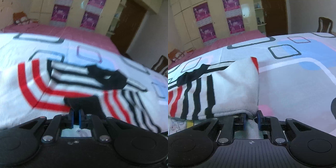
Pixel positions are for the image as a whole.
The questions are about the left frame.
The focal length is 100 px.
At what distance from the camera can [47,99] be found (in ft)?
0.564

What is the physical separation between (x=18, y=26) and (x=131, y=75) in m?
1.689

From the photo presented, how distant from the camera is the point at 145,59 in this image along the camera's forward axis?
234.4 cm

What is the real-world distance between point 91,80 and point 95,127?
192mm

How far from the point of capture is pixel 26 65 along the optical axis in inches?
7.91

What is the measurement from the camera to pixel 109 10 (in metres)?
1.800

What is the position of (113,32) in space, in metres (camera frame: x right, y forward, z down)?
(0.936, 2.588, -1.610)

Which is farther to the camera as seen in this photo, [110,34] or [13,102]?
[110,34]

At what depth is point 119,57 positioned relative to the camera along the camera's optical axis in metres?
0.484

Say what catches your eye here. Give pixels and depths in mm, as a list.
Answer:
- small white garment (5, 82): 158 mm

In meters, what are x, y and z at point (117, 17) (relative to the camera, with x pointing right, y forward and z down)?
(1.014, 2.193, -1.959)

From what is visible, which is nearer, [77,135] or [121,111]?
[77,135]

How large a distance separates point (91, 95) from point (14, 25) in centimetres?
174.2

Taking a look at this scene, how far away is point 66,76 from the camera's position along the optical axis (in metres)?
0.238

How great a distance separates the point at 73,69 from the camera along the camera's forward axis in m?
0.265

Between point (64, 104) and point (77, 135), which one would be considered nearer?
point (77, 135)

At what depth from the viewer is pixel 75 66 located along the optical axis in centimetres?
27.9

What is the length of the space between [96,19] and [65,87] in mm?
2409
